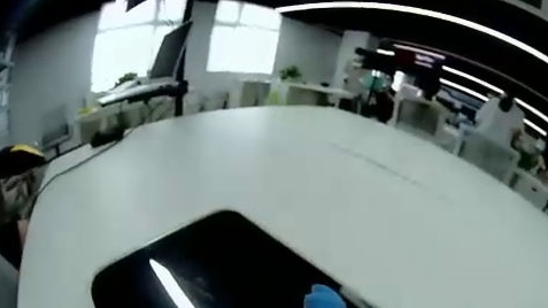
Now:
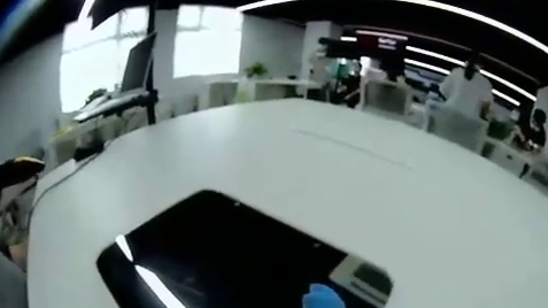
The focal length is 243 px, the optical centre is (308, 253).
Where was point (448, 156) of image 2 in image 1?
[482, 189]
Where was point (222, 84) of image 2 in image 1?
[255, 83]
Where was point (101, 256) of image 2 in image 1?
[98, 272]
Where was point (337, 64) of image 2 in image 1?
[371, 77]
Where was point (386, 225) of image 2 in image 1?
[424, 274]
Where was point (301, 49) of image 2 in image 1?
[337, 57]
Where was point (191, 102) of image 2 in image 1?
[221, 98]
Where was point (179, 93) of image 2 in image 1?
[211, 87]
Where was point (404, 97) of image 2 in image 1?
[437, 117]
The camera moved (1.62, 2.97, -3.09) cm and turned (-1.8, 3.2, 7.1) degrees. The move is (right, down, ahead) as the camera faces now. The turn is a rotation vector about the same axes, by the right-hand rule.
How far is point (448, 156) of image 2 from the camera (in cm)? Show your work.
Match in image 1: (482, 189)
Lens distortion: too large to triangulate
Estimated depth ≈ 56.3 cm
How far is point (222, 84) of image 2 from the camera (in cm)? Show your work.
Match in image 1: (255, 83)
Lens distortion: too large to triangulate
Estimated depth ≈ 350.4 cm
